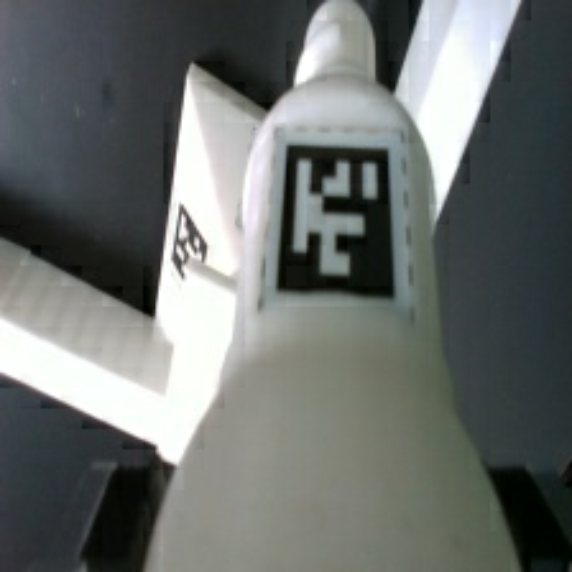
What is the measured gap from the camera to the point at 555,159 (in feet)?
0.636

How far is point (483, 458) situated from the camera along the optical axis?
0.260 meters

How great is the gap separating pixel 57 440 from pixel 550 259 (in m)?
0.292

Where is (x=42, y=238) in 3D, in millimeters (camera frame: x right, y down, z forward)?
(-127, -12, 207)

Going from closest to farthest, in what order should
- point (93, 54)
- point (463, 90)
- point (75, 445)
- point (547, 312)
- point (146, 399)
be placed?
point (463, 90), point (93, 54), point (146, 399), point (547, 312), point (75, 445)

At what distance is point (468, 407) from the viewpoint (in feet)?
0.805

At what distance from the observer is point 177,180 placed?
185mm

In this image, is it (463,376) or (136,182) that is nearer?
(136,182)

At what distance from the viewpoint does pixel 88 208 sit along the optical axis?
202 millimetres

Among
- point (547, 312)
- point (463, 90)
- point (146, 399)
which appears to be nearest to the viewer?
point (463, 90)

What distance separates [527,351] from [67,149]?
251mm

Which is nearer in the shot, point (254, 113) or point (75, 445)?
point (254, 113)

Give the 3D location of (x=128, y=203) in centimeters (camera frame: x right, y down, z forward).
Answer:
(-8.0, -2.2, 20.1)

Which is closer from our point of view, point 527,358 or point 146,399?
point 146,399

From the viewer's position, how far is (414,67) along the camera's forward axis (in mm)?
167

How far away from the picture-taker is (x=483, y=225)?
20.5cm

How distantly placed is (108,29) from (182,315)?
84 mm

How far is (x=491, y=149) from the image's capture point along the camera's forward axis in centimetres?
19.2

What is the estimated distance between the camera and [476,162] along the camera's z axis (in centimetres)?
19.4

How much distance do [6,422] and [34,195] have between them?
0.101 metres

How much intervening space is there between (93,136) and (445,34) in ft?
0.510

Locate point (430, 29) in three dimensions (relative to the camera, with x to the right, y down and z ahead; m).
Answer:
(0.055, -0.056, 0.160)

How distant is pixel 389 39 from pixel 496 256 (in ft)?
0.296
